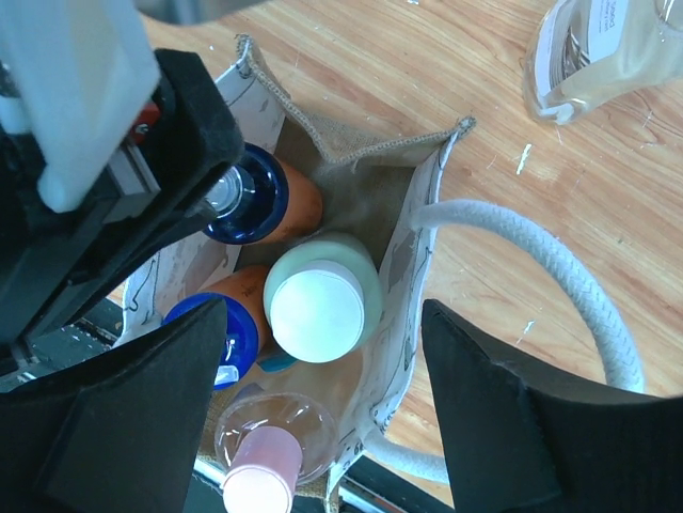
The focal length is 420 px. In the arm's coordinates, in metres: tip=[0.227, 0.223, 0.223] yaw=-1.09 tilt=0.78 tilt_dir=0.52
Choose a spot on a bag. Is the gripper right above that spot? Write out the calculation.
Bag: at (378, 182)
Spot straight below the gripper: (329, 284)
Offset right in the image: about 0.031 m
Offset up in the image: about 0.062 m
Image right, in the arm's axes = (cos(yaw), sin(yaw)) = (cos(-1.09), sin(-1.09)) = (0.462, -0.887)
Image up, in the arm's axes = (-sin(yaw), cos(yaw)) = (0.887, 0.462)
Move = offset right * image right + offset up * image up = 0.031 * (0.462, -0.887) + 0.062 * (0.887, 0.462) = (0.069, 0.001) m
Goal = tip + move = (0.227, 0.223) + (0.069, 0.001) = (0.296, 0.224) m
Length of the move = sqrt(0.069^2 + 0.001^2) = 0.069 m
Lined up (within 0.02 m)? 0.069 >= 0.02, so no
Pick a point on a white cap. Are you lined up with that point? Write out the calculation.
White cap: at (316, 305)
Spot straight below the gripper: (329, 284)
Offset right in the image: about -0.006 m
Offset up in the image: about -0.010 m
Image right, in the arm's axes = (cos(yaw), sin(yaw)) = (cos(-1.09), sin(-1.09)) = (0.462, -0.887)
Image up, in the arm's axes = (-sin(yaw), cos(yaw)) = (0.887, 0.462)
Move = offset right * image right + offset up * image up = -0.006 * (0.462, -0.887) + (-0.010) * (0.887, 0.462) = (-0.012, 0.001) m
Goal = tip + move = (0.227, 0.223) + (-0.012, 0.001) = (0.215, 0.224) m
Length of the move = sqrt((-0.012)^2 + 0.001^2) = 0.012 m
Lined up (within 0.02 m)? 0.012 < 0.02, so yes
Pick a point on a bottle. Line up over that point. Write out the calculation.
Bottle: at (596, 50)
Spot straight below the gripper: (329, 284)
Offset right in the image: about 0.149 m
Offset up in the image: about 0.128 m
Image right, in the arm's axes = (cos(yaw), sin(yaw)) = (cos(-1.09), sin(-1.09)) = (0.462, -0.887)
Image up, in the arm's axes = (-sin(yaw), cos(yaw)) = (0.887, 0.462)
Move = offset right * image right + offset up * image up = 0.149 * (0.462, -0.887) + 0.128 * (0.887, 0.462) = (0.182, -0.073) m
Goal = tip + move = (0.227, 0.223) + (0.182, -0.073) = (0.409, 0.150) m
Length of the move = sqrt(0.182^2 + (-0.073)^2) = 0.196 m
Lined up already (within 0.02 m)? 0.196 >= 0.02, so no
